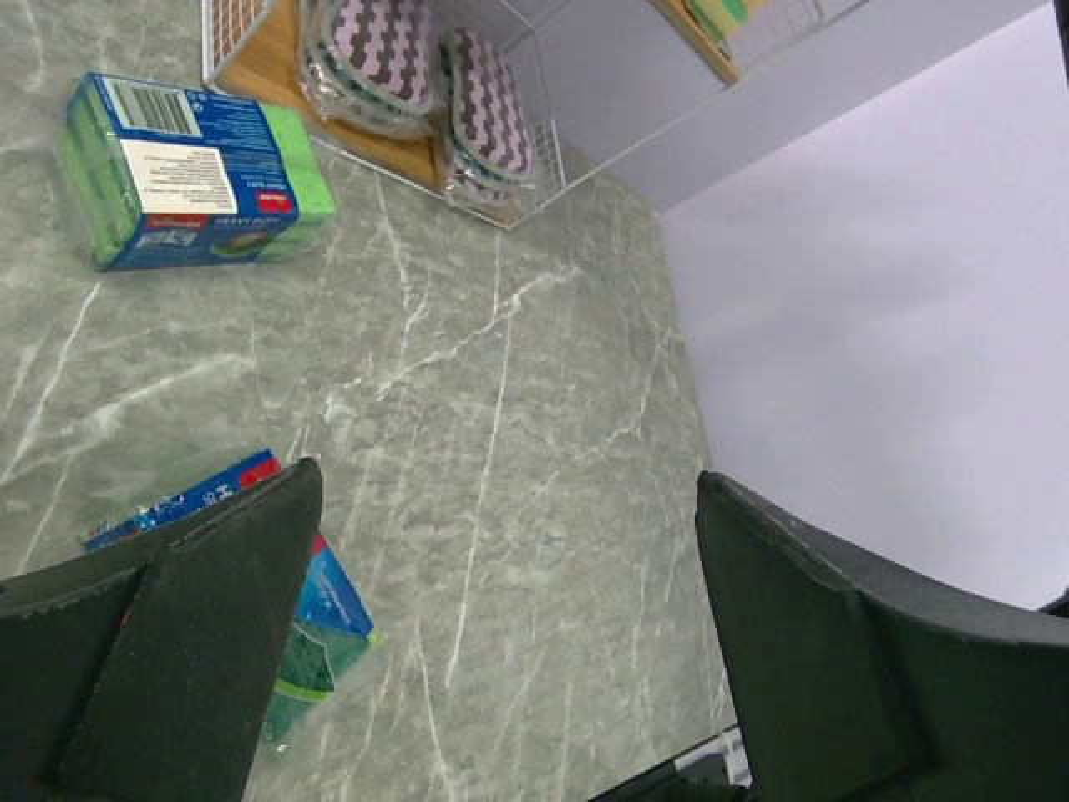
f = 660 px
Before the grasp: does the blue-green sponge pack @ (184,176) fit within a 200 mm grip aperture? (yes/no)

Yes

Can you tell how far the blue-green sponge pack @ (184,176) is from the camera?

325 mm

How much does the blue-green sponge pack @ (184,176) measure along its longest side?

129 mm

